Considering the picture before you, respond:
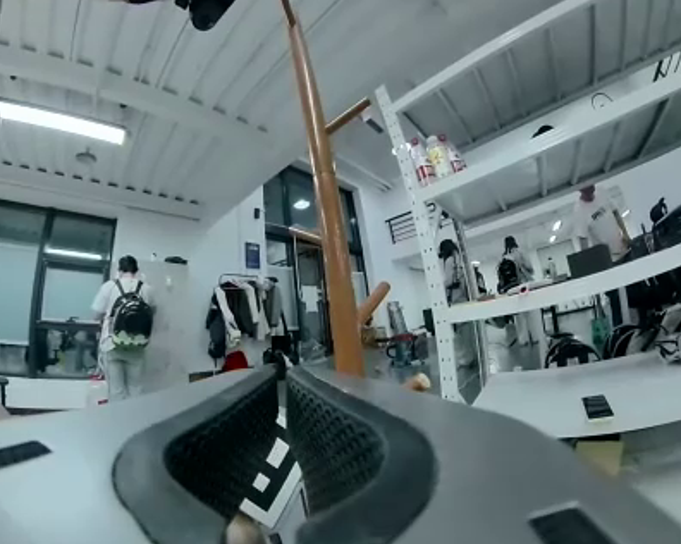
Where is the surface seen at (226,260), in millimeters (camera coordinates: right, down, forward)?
(-1647, -136, 3523)

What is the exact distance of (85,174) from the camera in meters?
1.945

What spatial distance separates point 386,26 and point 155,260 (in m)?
3.090

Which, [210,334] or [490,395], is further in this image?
[210,334]

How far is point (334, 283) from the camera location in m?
0.299

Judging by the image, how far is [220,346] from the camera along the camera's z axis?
10.024ft

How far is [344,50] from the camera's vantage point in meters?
1.500

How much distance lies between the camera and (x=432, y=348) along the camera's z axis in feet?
14.307

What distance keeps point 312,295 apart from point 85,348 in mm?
3883

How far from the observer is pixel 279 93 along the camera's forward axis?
1757mm

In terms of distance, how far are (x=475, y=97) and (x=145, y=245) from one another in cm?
350.5

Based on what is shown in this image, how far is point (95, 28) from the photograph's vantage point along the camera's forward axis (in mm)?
709

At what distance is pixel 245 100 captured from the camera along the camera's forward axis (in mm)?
1728

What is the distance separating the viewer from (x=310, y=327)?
499.7 centimetres

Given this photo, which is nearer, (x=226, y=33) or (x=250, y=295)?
(x=226, y=33)

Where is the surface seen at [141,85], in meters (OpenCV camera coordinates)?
(-1.405, -1.363, 1.234)

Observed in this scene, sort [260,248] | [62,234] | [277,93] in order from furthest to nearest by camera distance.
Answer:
[260,248]
[62,234]
[277,93]

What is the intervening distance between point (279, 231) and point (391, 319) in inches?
151.02

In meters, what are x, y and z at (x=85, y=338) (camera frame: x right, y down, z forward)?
(-2.885, 0.915, 2.122)

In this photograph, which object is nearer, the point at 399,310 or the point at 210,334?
the point at 210,334

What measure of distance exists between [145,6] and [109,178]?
2214mm

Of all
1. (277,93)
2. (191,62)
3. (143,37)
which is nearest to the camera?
(143,37)

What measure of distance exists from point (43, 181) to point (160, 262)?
1.801 meters
